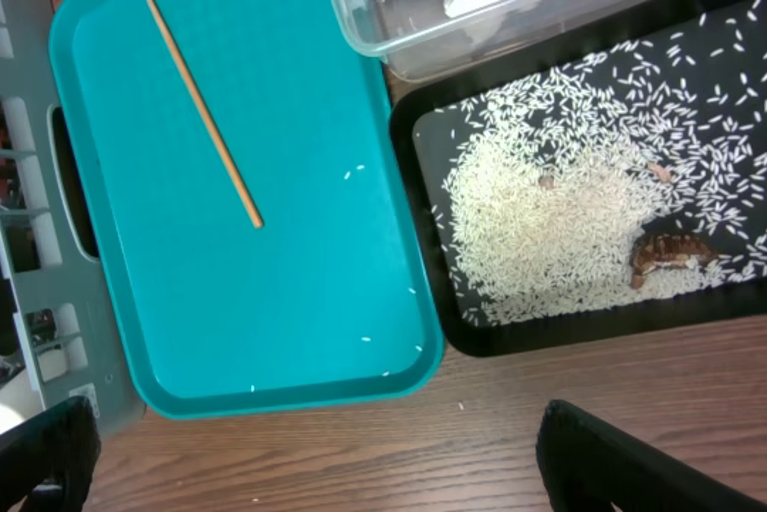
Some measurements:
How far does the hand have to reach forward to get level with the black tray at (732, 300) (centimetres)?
17.2
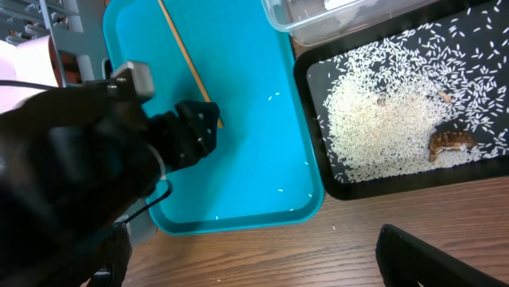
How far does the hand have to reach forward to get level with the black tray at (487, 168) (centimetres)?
17.2
